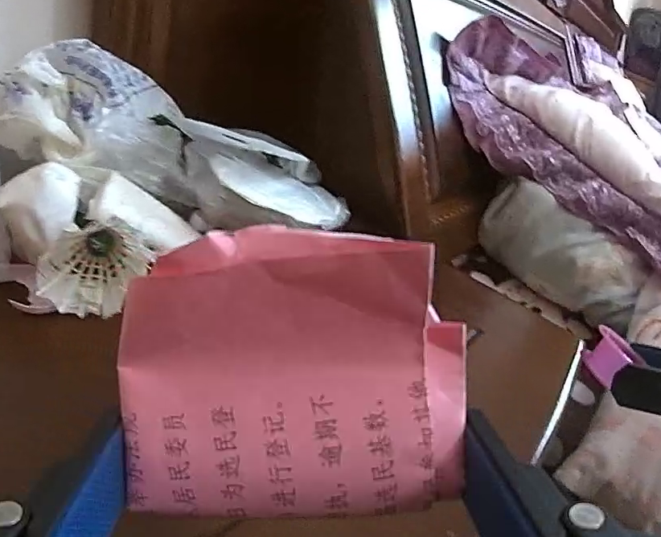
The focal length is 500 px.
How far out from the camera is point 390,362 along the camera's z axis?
0.105m

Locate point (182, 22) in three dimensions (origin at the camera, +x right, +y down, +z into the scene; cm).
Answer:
(-12.3, -21.1, 36.9)

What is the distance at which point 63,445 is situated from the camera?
175mm

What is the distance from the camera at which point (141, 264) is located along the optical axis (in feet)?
0.861

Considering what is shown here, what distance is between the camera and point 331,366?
0.104 meters

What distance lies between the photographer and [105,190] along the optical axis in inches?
10.81

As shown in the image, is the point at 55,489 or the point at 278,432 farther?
the point at 278,432

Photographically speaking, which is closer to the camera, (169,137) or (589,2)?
(169,137)

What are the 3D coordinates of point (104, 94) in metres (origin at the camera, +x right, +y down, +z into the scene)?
(-0.146, -0.116, 0.285)

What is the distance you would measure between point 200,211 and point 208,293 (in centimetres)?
23.8

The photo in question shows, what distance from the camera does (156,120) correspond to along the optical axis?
320 mm

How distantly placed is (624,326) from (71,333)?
18.23 inches

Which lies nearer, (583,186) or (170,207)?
(170,207)

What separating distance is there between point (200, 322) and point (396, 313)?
0.139 ft

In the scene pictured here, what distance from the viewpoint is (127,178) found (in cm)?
30.7

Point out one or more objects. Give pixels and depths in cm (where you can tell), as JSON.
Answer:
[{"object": "shuttlecock", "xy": [95, 268], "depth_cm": 25.9}, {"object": "pink ring", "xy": [609, 357]}, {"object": "folded pink paper", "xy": [287, 371], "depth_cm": 10.3}]

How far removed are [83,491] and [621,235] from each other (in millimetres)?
509

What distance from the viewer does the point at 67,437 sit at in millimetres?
179
